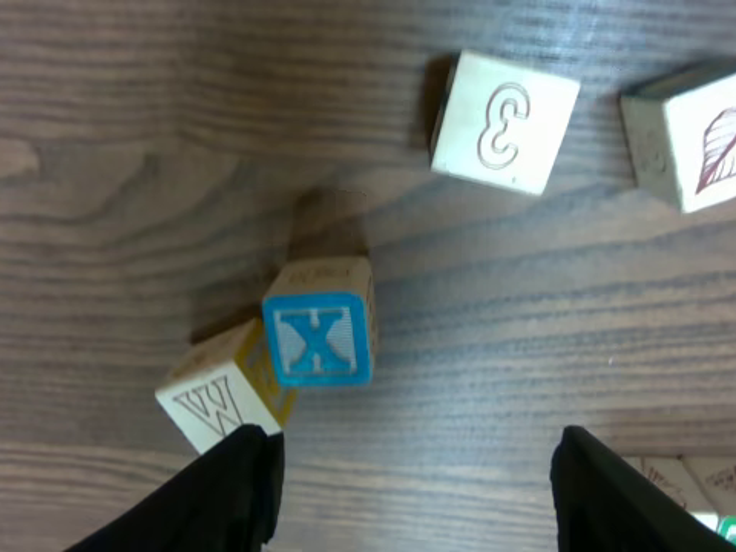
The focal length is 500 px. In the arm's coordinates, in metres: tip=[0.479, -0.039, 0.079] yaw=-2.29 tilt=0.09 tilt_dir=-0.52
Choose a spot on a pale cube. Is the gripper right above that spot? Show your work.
Pale cube: at (319, 312)
Going straight down, the gripper lands at: (403, 288)
Gap right in the image ≈ -0.024 m
Gap up in the image ≈ 0.004 m
Image right, in the arm's axes = (cos(yaw), sin(yaw)) = (cos(-2.29), sin(-2.29)) = (-0.659, -0.752)
Image up, in the arm's axes = (-sin(yaw), cos(yaw)) = (0.752, -0.659)
Move = gap right · image right + gap up · image up = -0.024 · (-0.659, -0.752) + 0.004 · (0.752, -0.659) = (0.019, 0.015) m
Target = tip + move = (0.479, -0.039) + (0.019, 0.015) = (0.498, -0.024) m
Length of the move = √(0.019² + 0.015²) = 0.024 m
Lined up (within 0.02 m)? 0.024 ≥ 0.02, so no
